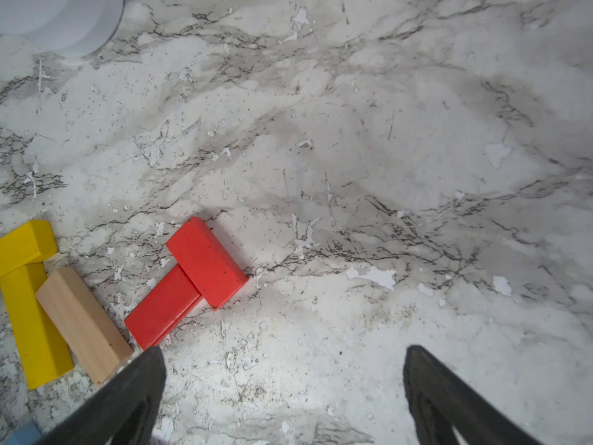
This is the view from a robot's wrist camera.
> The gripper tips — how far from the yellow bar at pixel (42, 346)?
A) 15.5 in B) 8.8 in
B
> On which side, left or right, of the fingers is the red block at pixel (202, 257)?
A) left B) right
A
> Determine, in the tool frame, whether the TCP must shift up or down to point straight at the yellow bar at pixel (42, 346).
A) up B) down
B
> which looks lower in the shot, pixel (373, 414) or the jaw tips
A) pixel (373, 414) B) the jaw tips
A
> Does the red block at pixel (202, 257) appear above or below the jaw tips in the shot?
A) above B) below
A
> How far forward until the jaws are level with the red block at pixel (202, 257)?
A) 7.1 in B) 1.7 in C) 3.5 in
C
